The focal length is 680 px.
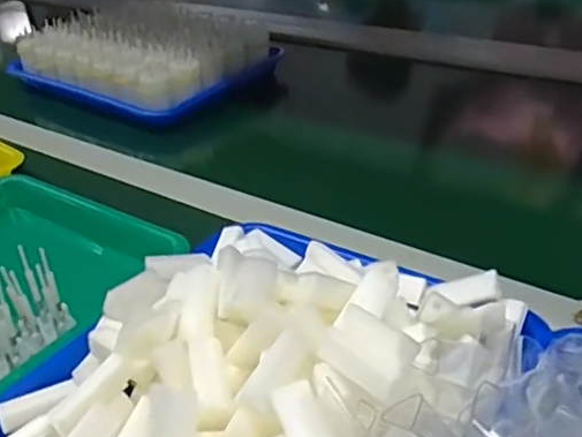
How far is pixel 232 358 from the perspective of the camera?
37.1cm

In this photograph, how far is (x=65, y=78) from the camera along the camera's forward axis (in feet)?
2.73

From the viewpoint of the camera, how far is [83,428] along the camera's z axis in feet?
1.10

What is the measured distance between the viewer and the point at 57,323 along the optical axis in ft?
1.48

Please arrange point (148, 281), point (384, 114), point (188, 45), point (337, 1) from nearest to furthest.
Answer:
point (148, 281) < point (188, 45) < point (337, 1) < point (384, 114)

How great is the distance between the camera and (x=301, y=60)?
57.26 inches

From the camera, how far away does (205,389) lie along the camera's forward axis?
13.31 inches

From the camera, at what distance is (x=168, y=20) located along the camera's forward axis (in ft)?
2.92

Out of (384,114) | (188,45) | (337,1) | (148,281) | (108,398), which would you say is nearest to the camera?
(108,398)

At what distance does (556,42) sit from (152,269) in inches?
51.06

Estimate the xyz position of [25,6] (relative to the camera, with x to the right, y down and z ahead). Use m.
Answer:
(-0.787, -0.631, 1.969)

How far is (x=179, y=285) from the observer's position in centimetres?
40.5

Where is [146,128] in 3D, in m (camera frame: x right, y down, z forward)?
(-0.164, -0.102, 0.764)

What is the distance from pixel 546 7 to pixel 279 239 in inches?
45.74

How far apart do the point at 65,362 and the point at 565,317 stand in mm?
321

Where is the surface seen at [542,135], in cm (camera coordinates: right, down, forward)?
(56.2, -18.6, 159.2)

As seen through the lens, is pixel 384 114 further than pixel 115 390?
Yes

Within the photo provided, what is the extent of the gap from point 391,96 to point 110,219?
1.31 metres

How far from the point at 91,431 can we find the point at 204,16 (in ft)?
2.17

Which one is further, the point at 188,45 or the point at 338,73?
the point at 338,73

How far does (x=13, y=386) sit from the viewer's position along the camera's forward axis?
1.287ft

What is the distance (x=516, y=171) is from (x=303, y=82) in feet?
1.78
